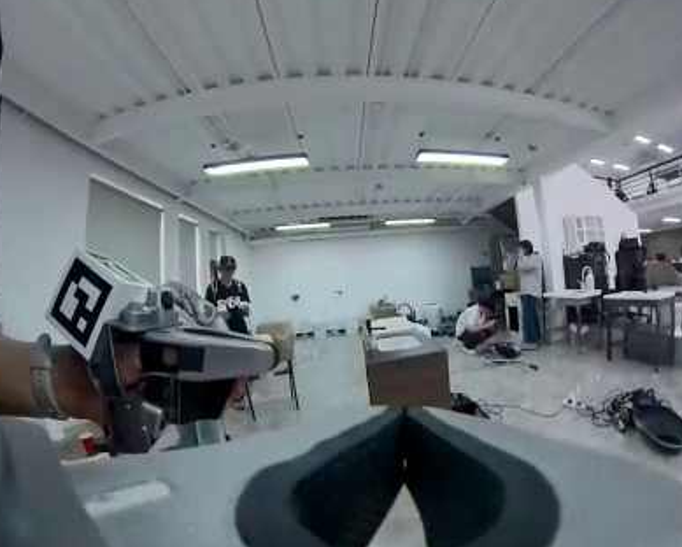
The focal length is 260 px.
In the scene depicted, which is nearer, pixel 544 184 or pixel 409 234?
pixel 544 184

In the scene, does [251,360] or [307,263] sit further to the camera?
[307,263]

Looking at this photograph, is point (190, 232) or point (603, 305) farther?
point (190, 232)

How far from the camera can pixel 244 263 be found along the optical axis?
517.6cm

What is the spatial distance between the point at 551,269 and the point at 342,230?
3753mm

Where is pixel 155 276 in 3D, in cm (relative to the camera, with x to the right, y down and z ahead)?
(-269.0, 3.4, 361.2)

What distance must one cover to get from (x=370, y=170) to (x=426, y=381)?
329.0 centimetres

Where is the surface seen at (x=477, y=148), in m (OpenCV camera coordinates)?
(1.821, -1.766, 3.133)

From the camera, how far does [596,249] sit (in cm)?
288.7

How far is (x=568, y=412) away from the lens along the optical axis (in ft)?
4.82

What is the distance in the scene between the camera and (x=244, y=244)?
5189 millimetres

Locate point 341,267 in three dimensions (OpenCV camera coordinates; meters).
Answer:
(-0.004, -0.118, 5.097)

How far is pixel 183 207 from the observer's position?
4.22 meters

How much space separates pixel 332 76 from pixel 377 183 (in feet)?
7.57

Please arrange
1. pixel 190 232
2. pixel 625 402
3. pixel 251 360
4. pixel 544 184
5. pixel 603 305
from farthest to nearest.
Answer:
pixel 190 232
pixel 544 184
pixel 603 305
pixel 625 402
pixel 251 360

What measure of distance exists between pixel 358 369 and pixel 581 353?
10.390 feet

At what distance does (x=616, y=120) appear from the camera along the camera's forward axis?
1757 millimetres

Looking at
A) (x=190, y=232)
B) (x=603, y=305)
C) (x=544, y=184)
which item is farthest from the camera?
(x=190, y=232)

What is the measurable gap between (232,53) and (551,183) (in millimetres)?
4922

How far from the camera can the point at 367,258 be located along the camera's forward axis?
5.07 m

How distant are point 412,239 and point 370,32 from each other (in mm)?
3898

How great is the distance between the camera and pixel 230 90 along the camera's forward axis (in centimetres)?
199.9

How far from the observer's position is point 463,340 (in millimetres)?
3715
